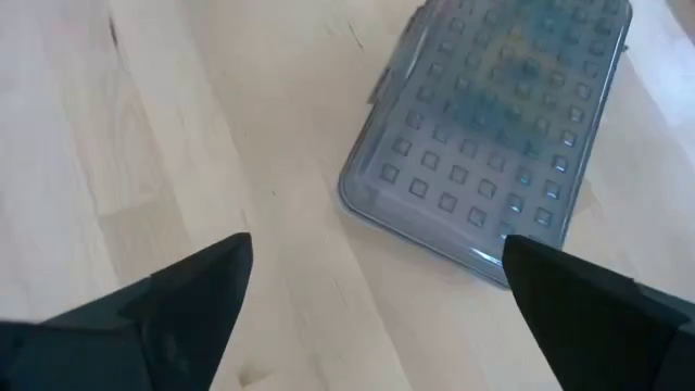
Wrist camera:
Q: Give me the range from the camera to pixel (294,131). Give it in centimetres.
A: 24.8
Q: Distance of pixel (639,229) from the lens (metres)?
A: 0.263
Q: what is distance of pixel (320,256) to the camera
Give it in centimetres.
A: 23.2
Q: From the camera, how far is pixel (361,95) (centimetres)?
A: 25.9
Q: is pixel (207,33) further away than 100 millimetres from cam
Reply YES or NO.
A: YES.
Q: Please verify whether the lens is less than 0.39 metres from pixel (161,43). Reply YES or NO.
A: YES.
